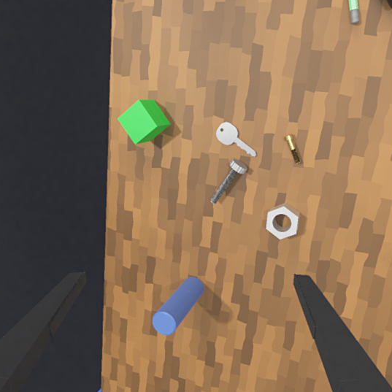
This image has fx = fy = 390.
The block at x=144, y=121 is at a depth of 16.5 inches.
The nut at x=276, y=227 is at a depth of 16.4 inches.
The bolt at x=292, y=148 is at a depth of 15.5 inches.
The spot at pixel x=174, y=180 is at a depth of 18.1 inches.
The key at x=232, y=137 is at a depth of 16.5 inches.
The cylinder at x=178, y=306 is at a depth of 16.5 inches.
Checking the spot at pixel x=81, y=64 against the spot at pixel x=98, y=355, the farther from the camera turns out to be the spot at pixel x=98, y=355.
